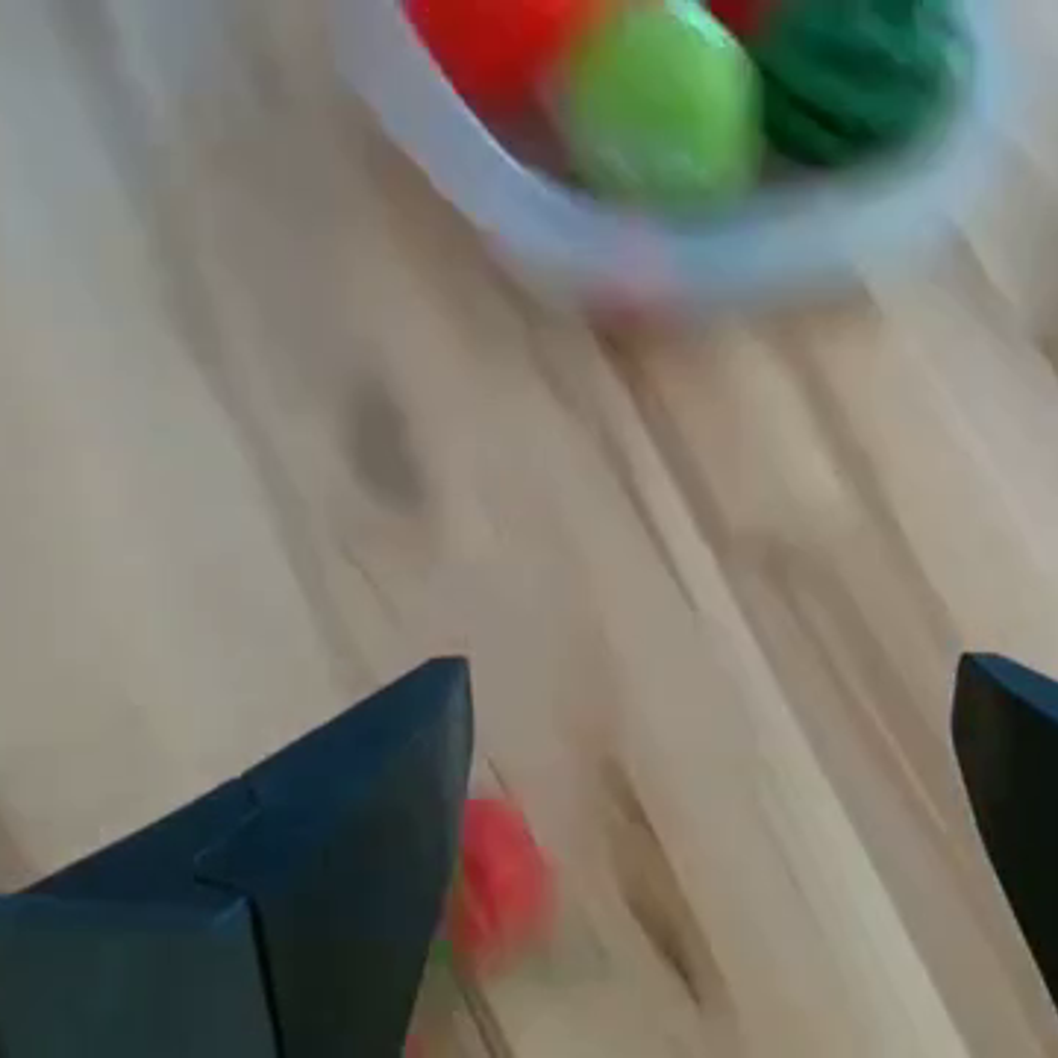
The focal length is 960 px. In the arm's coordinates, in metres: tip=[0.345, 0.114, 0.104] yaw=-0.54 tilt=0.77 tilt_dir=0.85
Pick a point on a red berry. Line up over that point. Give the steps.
Red berry: pixel (495, 877)
Spot straight below the gripper: (589, 809)
Gap right in the image: about -0.020 m
Gap up in the image: about -0.015 m
Image right, in the arm's axes = (cos(yaw), sin(yaw)) = (cos(-0.54), sin(-0.54)) = (0.858, -0.514)
Image up, in the arm's axes = (-sin(yaw), cos(yaw)) = (0.514, 0.858)
Move = gap right * image right + gap up * image up = -0.020 * (0.858, -0.514) + (-0.015) * (0.514, 0.858) = (-0.025, -0.003) m
Goal = tip + move = (0.345, 0.114) + (-0.025, -0.003) = (0.320, 0.111) m
Length of the move = sqrt((-0.025)^2 + (-0.003)^2) = 0.025 m
Lined up before moving (within 0.02 m)? 0.025 >= 0.02, so no
